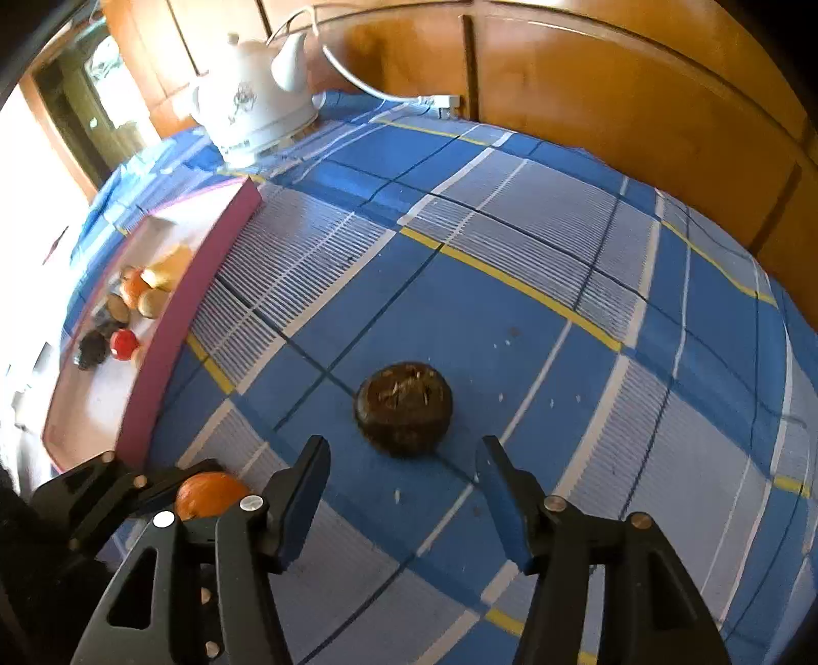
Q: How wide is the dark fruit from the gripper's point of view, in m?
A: 0.045 m
